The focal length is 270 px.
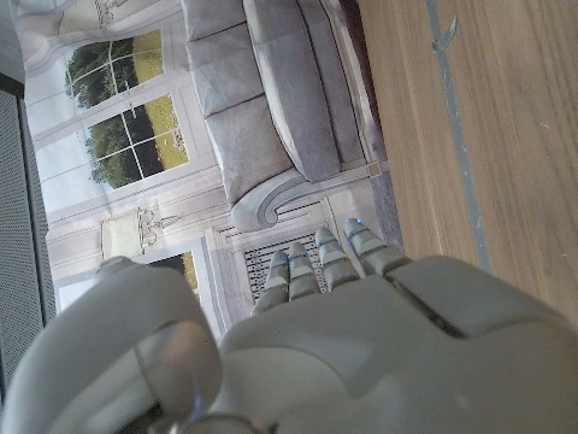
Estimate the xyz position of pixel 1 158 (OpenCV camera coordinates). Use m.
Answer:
(-1.303, -0.244, 1.088)

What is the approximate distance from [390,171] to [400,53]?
0.201 meters

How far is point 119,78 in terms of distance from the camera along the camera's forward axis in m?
0.606

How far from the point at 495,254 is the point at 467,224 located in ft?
0.162

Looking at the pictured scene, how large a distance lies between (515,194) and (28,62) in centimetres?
106.5

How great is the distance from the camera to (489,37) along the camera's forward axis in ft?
0.811

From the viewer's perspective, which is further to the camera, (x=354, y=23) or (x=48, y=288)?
(x=48, y=288)

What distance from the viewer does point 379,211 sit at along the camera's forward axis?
22.61 inches

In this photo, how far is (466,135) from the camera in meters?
0.302

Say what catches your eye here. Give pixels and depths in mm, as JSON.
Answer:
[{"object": "table", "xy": [531, 144], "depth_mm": 223}]

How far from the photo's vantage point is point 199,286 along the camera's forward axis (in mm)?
575

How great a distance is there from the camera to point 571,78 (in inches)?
7.28

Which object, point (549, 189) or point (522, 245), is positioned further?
point (522, 245)

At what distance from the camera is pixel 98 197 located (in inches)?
24.59

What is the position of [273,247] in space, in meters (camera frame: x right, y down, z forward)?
(-0.035, 0.062, 0.577)

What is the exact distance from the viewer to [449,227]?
1.224 ft

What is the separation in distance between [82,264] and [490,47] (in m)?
0.801

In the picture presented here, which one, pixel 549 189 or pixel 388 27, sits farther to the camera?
pixel 388 27
